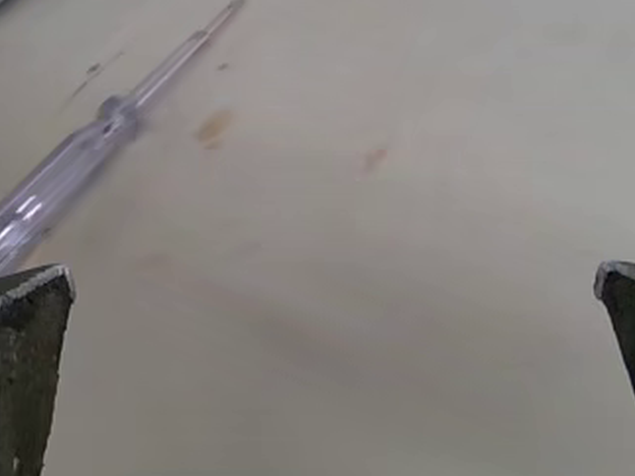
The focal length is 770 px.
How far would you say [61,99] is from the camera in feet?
0.704

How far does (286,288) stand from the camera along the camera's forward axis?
0.178m

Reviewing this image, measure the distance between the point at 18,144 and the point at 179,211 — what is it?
0.169ft

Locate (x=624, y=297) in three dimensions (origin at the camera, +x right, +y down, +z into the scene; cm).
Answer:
(3.7, 0.7, 9.6)

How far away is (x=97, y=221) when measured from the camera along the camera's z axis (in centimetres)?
18.9

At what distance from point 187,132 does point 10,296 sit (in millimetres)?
134

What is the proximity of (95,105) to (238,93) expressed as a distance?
0.134 feet

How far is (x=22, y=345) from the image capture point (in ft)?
0.262

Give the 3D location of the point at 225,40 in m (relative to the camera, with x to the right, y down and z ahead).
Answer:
(-0.028, -0.060, 0.231)

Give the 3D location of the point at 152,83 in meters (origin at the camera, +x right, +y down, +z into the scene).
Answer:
(-0.048, -0.045, 0.219)

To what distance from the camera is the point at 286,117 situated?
0.213 m

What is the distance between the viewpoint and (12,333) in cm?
7.7

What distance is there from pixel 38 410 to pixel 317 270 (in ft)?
0.337

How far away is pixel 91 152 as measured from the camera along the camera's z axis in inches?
7.96

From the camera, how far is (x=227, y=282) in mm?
179

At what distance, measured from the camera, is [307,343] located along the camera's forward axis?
0.546ft
